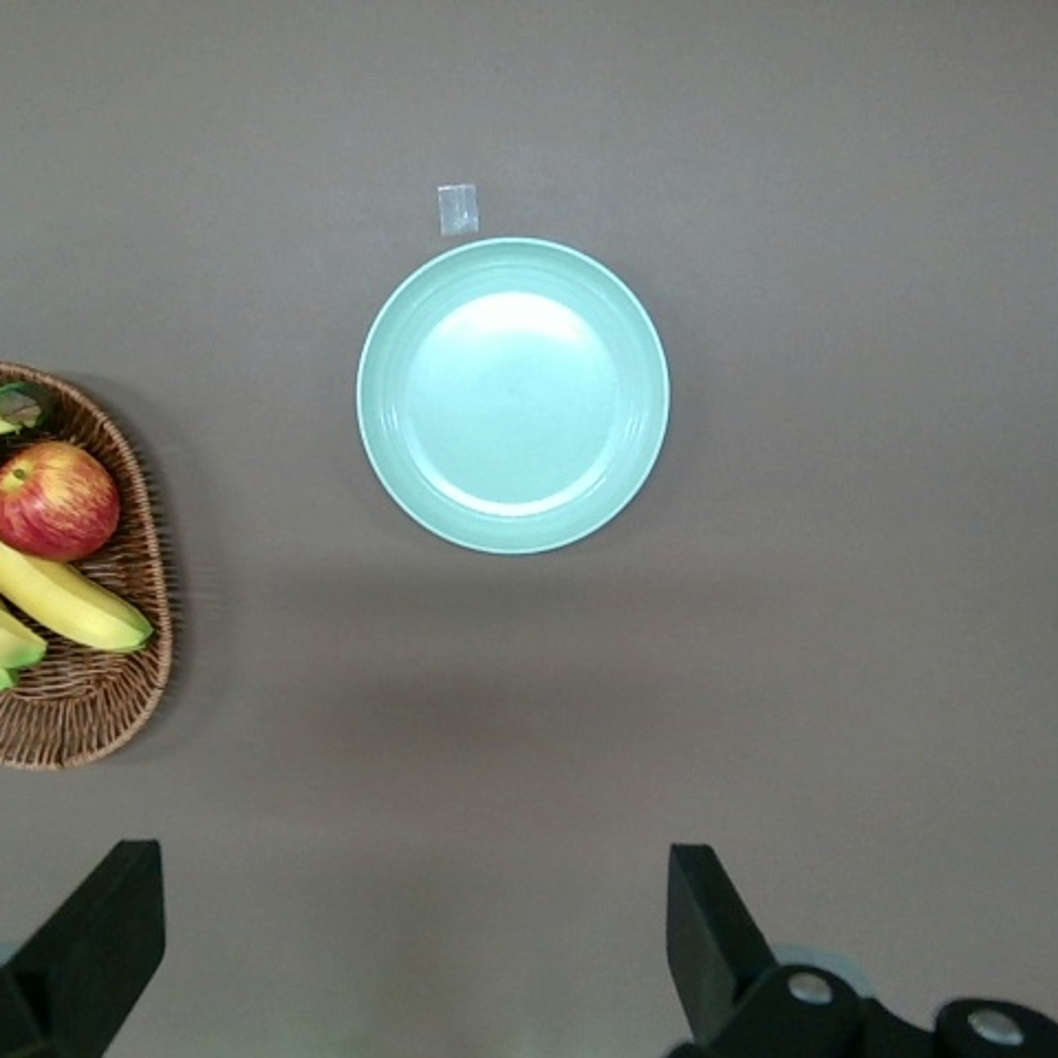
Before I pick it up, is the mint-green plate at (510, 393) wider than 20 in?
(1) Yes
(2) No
2
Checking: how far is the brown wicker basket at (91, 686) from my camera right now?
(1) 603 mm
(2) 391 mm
1
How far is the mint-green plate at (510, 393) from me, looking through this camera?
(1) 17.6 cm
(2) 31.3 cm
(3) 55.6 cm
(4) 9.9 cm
3
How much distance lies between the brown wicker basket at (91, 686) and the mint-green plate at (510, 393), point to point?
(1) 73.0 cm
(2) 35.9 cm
2
